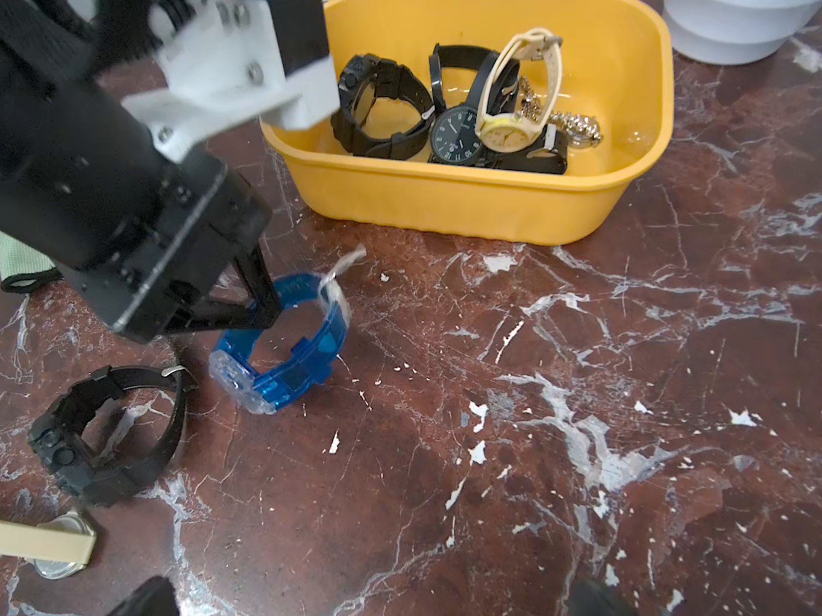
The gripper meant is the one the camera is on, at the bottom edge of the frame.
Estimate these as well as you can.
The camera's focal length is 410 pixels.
- How far are the pincers' tips from the storage box at 461,206 (centimeters)? A rough figure will do.
- 22cm away.
- Fingertips: closer than 10cm to the black watch at 104,450? (yes/no)
- no
- Does the beige-strapped watch at 17,538 sit on the left-hand side of the gripper in this picture? (yes/no)
- yes
- Report the depth value at the beige-strapped watch at 17,538. In centimeters, please. A rough figure will do.
- I'd estimate 22cm.
